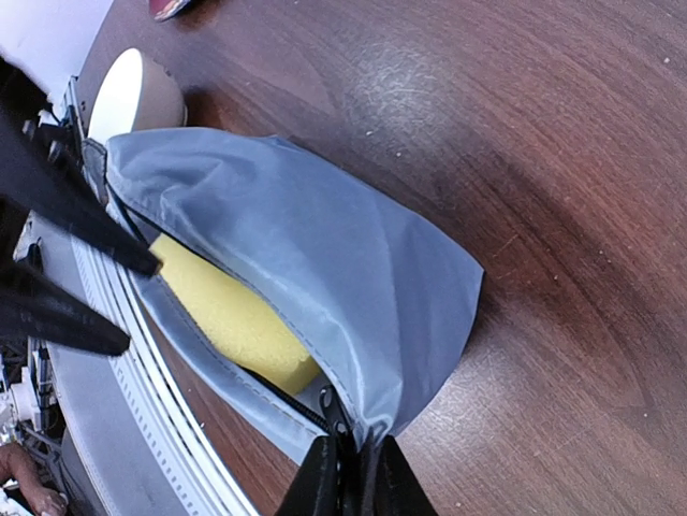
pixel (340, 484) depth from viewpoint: 7 cm
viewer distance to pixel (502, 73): 15 cm
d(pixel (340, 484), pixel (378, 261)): 6 cm
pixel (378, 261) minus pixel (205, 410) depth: -17 cm
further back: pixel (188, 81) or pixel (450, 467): Pixel (188, 81)
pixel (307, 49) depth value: 21 cm
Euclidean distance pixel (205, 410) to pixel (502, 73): 32 cm
